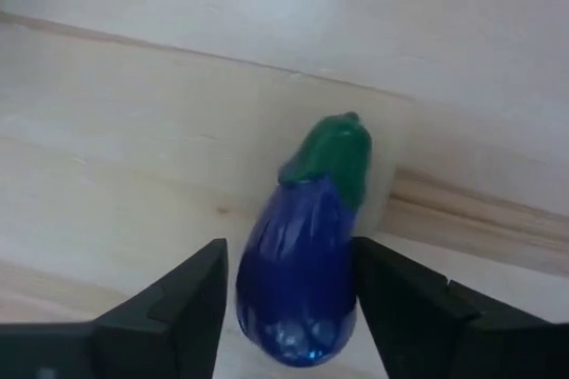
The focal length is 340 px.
how far away is the glossy purple toy eggplant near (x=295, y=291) from the camera in this shot
No need to be exact.
Answer:
In this image, the depth of the glossy purple toy eggplant is roughly 9 centimeters.
